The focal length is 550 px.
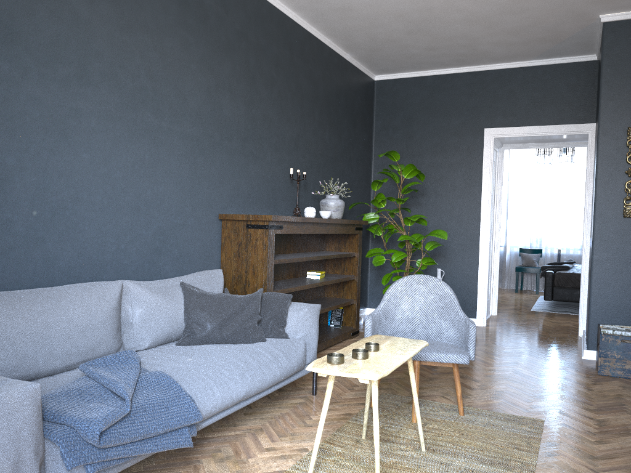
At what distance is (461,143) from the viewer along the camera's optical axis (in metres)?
6.41

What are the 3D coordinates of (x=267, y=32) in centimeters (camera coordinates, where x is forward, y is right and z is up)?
(452, -40, 176)

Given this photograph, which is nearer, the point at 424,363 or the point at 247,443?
the point at 247,443

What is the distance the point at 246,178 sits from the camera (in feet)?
14.2

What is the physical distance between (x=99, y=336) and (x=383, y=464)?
57.3 inches

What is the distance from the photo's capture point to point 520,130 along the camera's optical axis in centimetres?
609

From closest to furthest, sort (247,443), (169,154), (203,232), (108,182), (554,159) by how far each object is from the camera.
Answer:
(247,443)
(108,182)
(169,154)
(203,232)
(554,159)

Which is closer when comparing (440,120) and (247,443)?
(247,443)

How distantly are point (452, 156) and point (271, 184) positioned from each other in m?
2.72

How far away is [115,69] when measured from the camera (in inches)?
121

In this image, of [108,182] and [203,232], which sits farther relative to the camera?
[203,232]

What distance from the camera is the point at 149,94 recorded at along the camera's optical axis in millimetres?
3334

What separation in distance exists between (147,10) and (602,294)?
4250 millimetres

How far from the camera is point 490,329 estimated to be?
20.2 feet

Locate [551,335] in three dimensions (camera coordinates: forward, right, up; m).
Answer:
(5.90, 2.54, -0.97)

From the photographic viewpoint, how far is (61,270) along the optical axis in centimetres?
282

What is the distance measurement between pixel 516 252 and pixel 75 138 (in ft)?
30.1

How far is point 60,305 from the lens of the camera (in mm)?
2424

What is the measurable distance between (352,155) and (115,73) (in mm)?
3562

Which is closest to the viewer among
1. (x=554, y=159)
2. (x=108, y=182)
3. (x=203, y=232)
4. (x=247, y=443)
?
(x=247, y=443)

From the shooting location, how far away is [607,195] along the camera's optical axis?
4.76m

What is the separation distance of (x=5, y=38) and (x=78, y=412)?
68.7 inches

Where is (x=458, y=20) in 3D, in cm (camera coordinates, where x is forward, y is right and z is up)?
(494, 130, 203)
